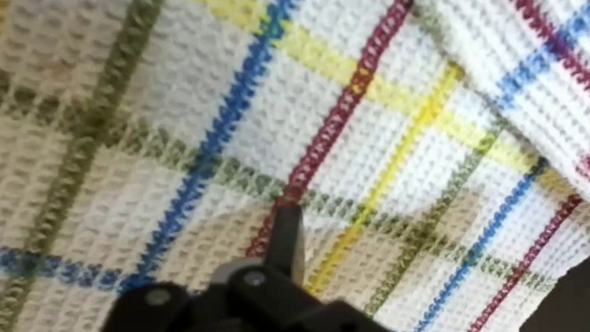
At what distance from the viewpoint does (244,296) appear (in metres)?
0.110

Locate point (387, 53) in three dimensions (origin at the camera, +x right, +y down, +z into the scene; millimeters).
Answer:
(27, -33, 155)

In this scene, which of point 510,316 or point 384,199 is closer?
point 384,199

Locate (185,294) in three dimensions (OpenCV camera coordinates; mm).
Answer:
(-22, 26, 112)

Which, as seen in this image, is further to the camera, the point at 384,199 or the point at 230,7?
the point at 384,199

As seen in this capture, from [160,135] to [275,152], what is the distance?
0.106 feet

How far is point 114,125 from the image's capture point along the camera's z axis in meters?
0.143

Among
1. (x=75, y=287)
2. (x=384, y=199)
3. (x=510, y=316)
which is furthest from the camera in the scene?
(x=510, y=316)

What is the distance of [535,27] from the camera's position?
16.2cm

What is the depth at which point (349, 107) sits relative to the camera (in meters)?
0.159

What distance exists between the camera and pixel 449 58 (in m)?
0.162

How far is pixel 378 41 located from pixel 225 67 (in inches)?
1.73

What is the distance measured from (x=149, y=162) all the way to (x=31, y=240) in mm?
35

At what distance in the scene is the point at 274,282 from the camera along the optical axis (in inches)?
4.52

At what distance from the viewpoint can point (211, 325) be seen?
4.40 inches

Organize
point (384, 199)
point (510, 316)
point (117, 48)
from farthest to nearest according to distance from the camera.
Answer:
1. point (510, 316)
2. point (384, 199)
3. point (117, 48)

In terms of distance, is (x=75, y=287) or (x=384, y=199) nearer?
(x=75, y=287)

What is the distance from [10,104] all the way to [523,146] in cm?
15.7

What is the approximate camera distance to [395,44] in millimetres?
155

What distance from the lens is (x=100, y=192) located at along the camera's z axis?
5.84 inches

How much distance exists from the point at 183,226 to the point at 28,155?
0.044 meters

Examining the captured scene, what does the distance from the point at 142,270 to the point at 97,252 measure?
0.014 m

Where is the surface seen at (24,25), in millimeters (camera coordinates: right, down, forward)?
(-59, -31, 128)
